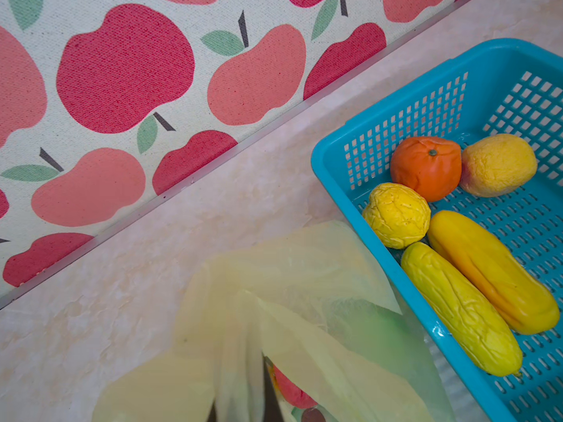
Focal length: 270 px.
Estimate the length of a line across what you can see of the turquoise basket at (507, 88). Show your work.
Physical size ≈ 32.3 cm
Opposite edges: (470, 49), (470, 391)
Apparent size = 391 - 49 = 342 px
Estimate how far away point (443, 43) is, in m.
0.450
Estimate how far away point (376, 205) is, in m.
0.303
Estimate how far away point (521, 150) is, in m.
0.277
